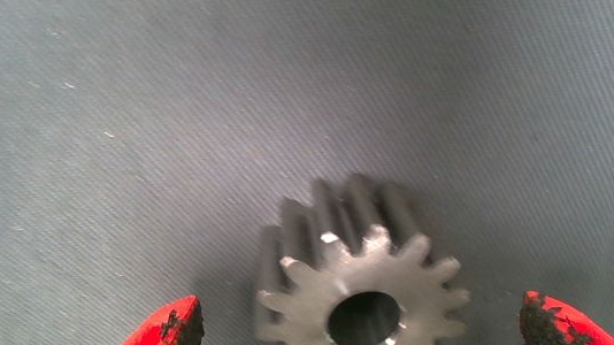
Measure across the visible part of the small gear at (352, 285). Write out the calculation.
Actual size ≈ 3.6 cm
Edge pixels: (258, 285), (446, 285)
Size in the image = 446 - 258 = 188 px
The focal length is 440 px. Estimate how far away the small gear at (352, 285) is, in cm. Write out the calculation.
Distance from the camera = focal length * actual size / size in the image = 440 * 3.6 / 188 = 8.4 cm
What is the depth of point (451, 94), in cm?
9.6
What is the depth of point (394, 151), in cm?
10.0
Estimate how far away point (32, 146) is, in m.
0.090
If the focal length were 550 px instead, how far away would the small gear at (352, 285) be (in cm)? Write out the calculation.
Distance from the camera = focal length * actual size / size in the image = 550 * 3.6 / 188 = 10.5 cm
